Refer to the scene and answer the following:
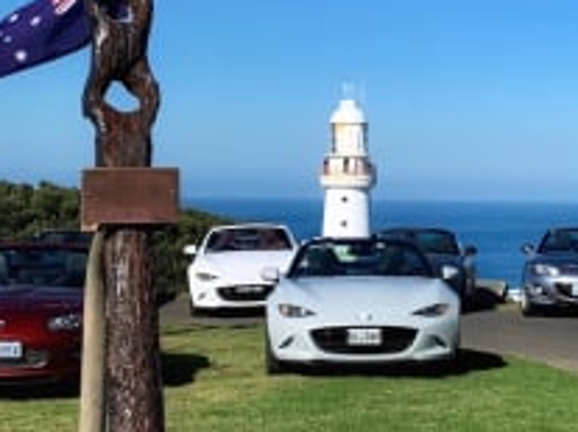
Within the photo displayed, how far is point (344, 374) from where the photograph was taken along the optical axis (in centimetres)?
1369

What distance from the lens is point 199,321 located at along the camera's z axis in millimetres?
20651

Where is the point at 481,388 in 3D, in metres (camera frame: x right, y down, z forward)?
(1.62, 1.48, 12.54)

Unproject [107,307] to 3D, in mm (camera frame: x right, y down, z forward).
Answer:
(-438, 224, 3426)

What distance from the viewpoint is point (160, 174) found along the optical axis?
3298 millimetres

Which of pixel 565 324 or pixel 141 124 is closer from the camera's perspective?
pixel 141 124

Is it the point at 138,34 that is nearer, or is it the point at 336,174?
the point at 138,34

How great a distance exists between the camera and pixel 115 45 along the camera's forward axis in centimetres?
339

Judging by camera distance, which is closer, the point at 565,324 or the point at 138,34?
the point at 138,34

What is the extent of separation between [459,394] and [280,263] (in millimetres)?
9762

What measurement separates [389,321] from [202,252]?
372 inches

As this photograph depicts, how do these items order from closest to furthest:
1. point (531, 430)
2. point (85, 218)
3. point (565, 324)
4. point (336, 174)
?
point (85, 218) < point (531, 430) < point (565, 324) < point (336, 174)

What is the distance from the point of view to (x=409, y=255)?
600 inches

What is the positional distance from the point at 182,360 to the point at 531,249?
1023cm

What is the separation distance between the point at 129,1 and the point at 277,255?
18854 mm

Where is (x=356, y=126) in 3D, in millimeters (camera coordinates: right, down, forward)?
(1627, -2220, 35846)

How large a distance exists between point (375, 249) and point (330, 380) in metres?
2.52

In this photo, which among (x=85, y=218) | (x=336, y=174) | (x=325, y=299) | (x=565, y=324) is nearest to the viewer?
(x=85, y=218)

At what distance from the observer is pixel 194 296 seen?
70.5ft

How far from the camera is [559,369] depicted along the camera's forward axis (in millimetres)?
14476

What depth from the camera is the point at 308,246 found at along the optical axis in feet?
50.2

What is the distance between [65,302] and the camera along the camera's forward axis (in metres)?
12.0

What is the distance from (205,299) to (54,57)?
6450 millimetres
